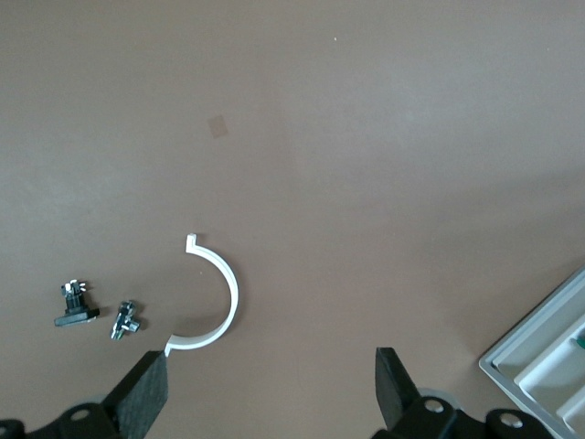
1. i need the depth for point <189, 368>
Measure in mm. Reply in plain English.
In camera coordinates, point <189, 368> has a depth of 568 millimeters.
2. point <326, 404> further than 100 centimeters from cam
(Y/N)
N
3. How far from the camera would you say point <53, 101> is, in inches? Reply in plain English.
The camera is separated from point <53, 101> by 20.2 inches.
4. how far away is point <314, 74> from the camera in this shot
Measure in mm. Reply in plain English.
Point <314, 74> sits 522 millimeters from the camera.
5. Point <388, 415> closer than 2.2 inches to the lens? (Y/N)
N
